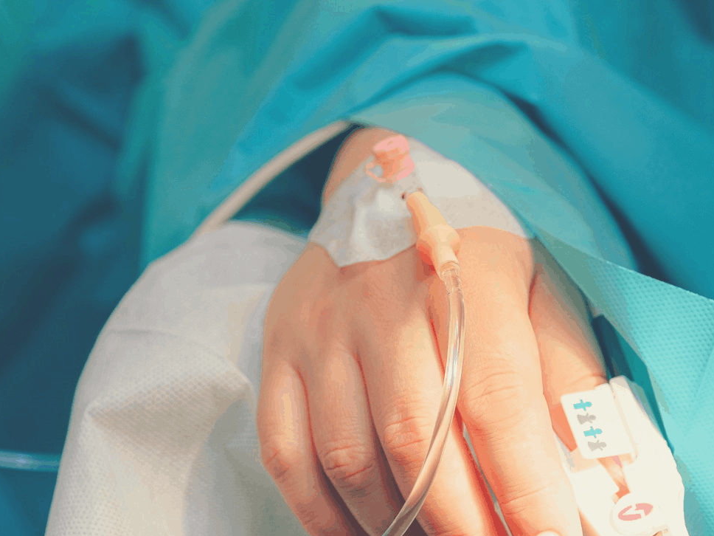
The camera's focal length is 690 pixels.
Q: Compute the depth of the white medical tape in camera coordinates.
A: Depth: 9.3 in.
